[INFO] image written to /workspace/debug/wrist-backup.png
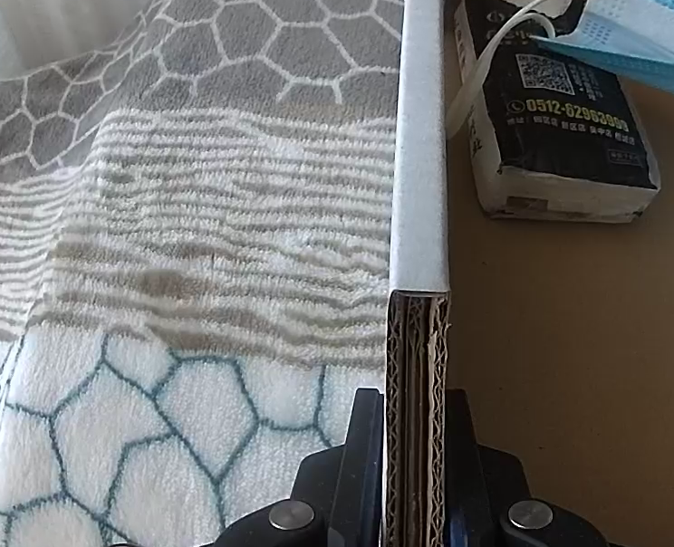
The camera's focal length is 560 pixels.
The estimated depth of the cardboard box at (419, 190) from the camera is 4 inches.
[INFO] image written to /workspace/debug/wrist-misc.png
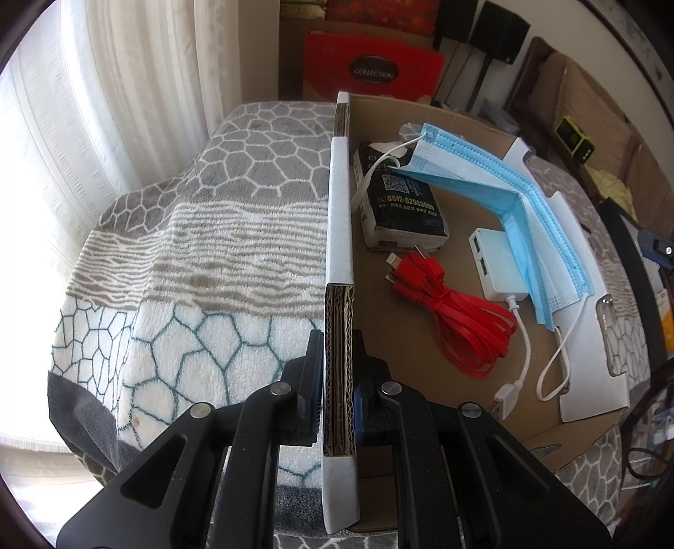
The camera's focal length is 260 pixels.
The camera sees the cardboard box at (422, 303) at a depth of 5 inches.
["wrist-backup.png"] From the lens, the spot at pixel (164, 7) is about 9 inches away.
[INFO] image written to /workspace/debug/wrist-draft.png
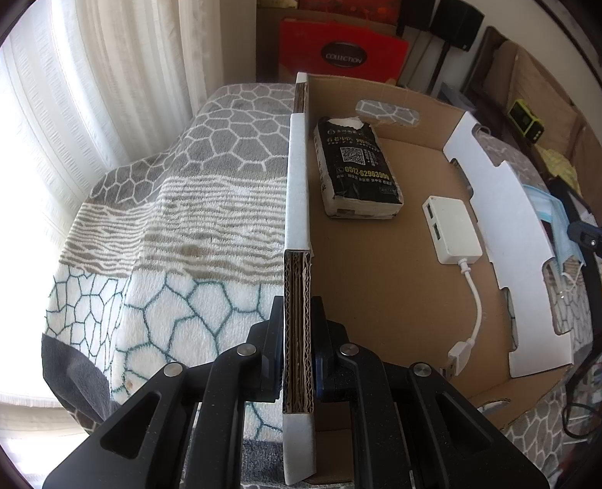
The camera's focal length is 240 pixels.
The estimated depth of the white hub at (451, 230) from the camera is 6 inches.
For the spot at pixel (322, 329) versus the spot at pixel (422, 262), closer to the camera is the spot at pixel (322, 329).
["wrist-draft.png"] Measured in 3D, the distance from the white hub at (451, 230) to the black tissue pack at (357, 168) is 3 inches.
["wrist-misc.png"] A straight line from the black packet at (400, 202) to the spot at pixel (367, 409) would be 5 inches long.
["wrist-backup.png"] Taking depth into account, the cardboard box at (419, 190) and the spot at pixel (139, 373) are 4 inches apart.
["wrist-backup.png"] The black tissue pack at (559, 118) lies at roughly 6 inches from the camera.
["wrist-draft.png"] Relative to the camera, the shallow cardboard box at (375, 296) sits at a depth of 5 inches.
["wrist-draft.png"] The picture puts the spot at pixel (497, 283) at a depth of 6 inches.
